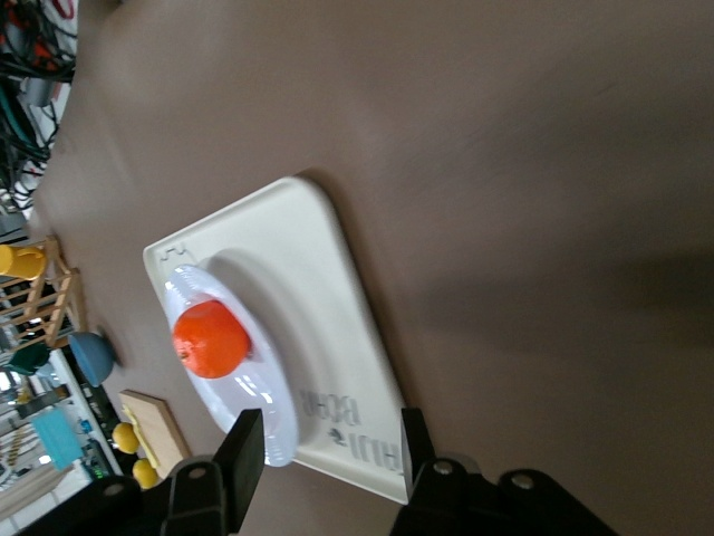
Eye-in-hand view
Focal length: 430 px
### Please tell me the depth of the plate located at (257,384) as seen from the camera. Report lengths in centimetres. Just the number.
47.4

### How far forward is the orange located at (212,343), measured from the fingertips along where the gripper points? Report lengths in centimetres. Just the number.
23.9

### In order to align with the plate located at (257,384), should the arm translate left or right?
left

### Does the orange located at (212,343) lie on the left-hand or right-hand side of the gripper?
left

